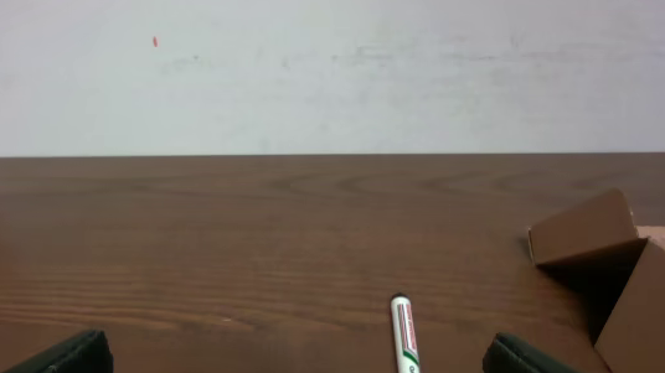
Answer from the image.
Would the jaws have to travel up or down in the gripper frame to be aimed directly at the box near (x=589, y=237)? down
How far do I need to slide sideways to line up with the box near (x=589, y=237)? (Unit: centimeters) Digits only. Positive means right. 22.5
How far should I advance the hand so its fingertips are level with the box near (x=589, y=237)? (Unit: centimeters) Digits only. 19.2
